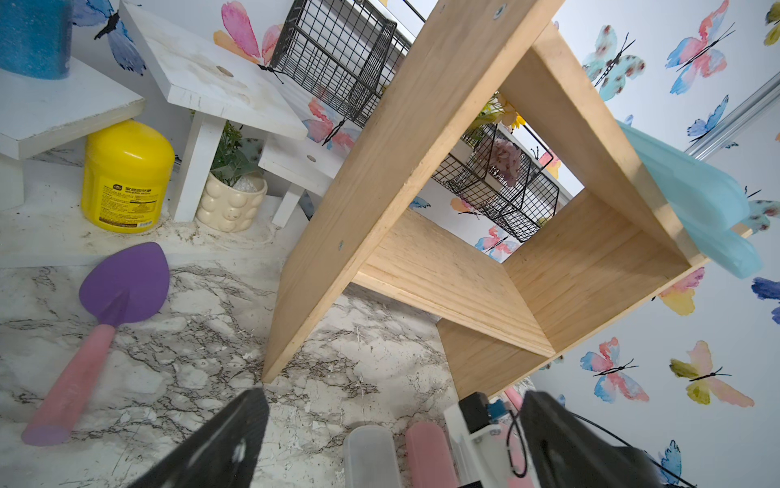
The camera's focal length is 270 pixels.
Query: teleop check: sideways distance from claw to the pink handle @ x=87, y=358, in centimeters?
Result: Roughly 27.9 cm to the left for the pink handle @ x=87, y=358.
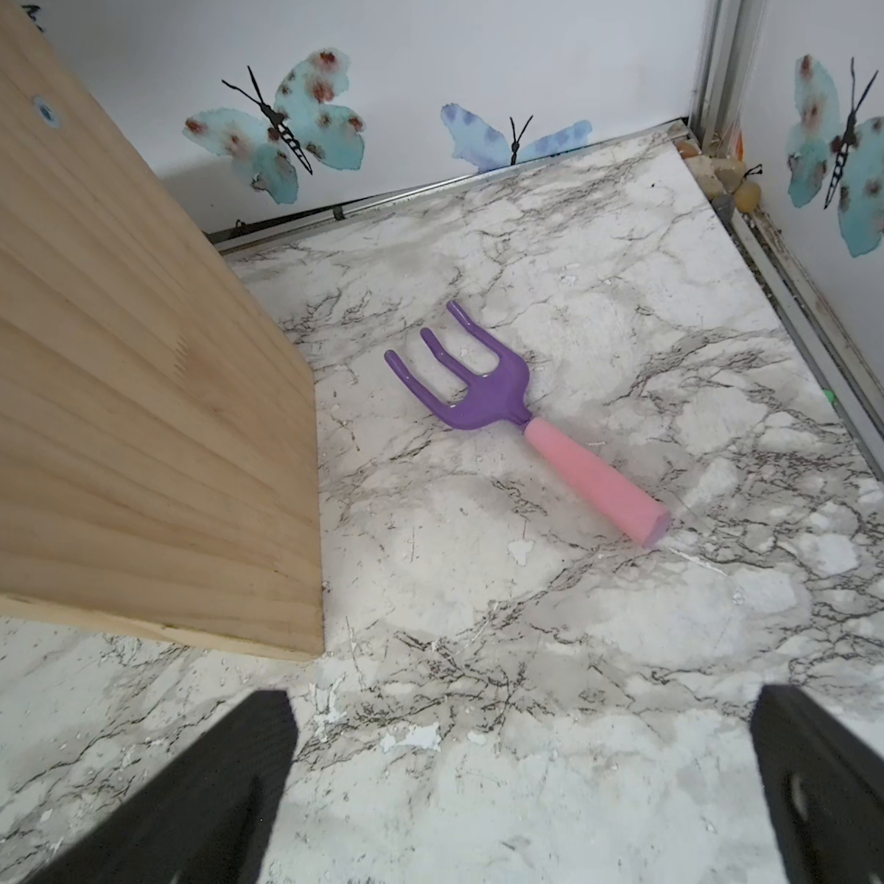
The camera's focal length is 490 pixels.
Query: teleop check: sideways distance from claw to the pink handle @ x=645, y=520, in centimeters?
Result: Roughly 7.5 cm to the right for the pink handle @ x=645, y=520.
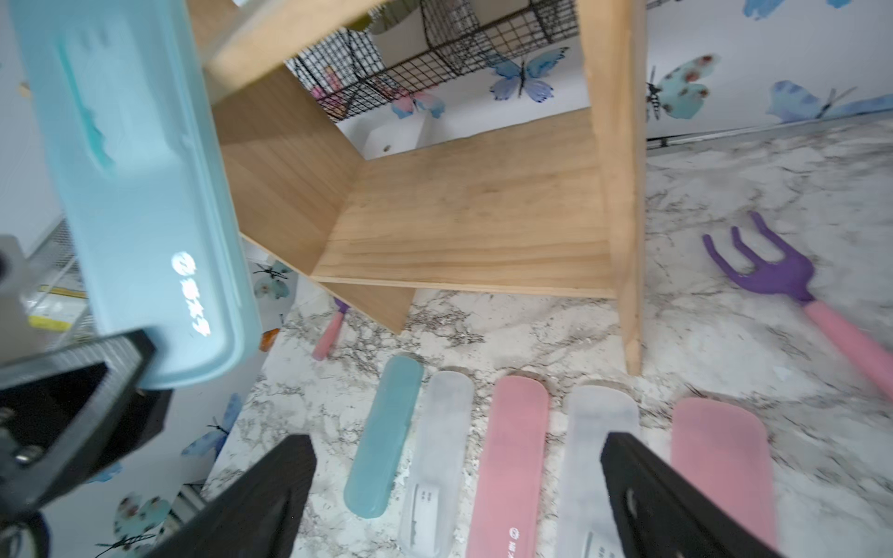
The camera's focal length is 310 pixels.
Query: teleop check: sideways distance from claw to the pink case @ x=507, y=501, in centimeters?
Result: Roughly 6.9 cm to the right for the pink case @ x=507, y=501.
